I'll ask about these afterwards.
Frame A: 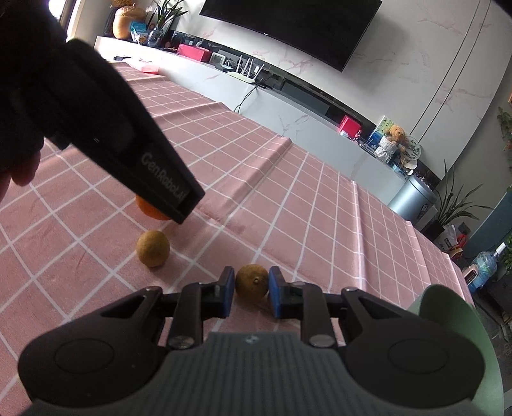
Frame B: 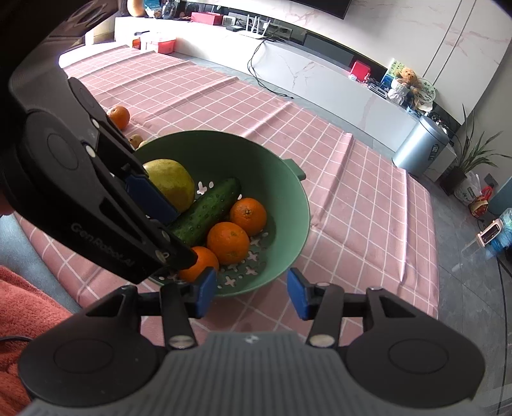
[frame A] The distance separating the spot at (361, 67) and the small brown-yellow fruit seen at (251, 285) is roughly 180.0 cm.
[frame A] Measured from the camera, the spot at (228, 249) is 19.7 cm away.
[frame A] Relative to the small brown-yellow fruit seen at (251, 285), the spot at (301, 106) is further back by 145.2 cm.
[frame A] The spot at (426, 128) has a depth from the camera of 138.1 cm.
